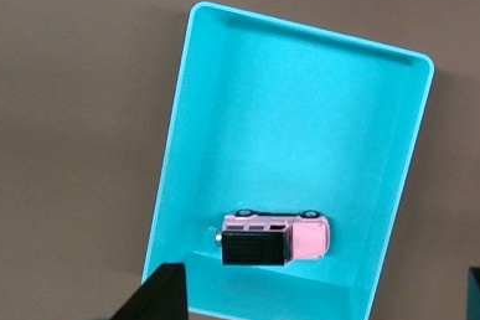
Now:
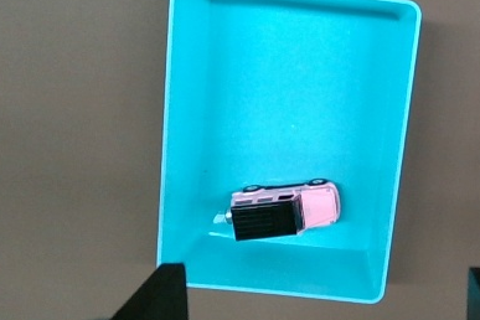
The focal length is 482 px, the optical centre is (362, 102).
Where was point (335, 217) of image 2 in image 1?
[324, 252]
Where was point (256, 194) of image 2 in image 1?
[248, 219]
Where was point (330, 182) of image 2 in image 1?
[323, 217]
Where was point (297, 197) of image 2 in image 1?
[288, 229]
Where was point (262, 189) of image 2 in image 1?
[255, 214]
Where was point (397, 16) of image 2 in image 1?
[410, 62]
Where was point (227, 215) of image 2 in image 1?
[217, 237]
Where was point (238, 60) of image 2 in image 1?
[247, 85]
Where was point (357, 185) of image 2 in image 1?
[350, 222]
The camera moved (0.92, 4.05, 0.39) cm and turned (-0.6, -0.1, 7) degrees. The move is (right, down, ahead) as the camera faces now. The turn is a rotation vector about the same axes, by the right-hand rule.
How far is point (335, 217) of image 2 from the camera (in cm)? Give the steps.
Match in image 1: (324, 252)
Lens distortion: small
Without the rotation = (324, 252) rotated by (0.6, 0.1, -7) degrees = (343, 250)
Shift in y = 250 - 217 = 33 px
Pixels from centre = 250 - 102 = 148 px
Depth = (focal length × move down - pixels from centre × move ahead) / shift = (482 × 4.05 - 148 × 0.39) / 33 = (1952.1 - 57.72) / 33 = 1894.38 / 33 = 57.4 cm
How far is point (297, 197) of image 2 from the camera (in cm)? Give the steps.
Match in image 1: (288, 229)
Lens distortion: small
Without the rotation = (288, 229) rotated by (0.6, 0.1, -7) degrees = (305, 232)
Shift in y = 232 - 197 = 35 px
Pixels from centre = 232 - 102 = 130 px
Depth = (focal length × move down - pixels from centre × move ahead) / shift = (482 × 4.05 - 130 × 0.39) / 35 = (1952.1 - 50.7) / 35 = 1901.4 / 35 = 54.3 cm
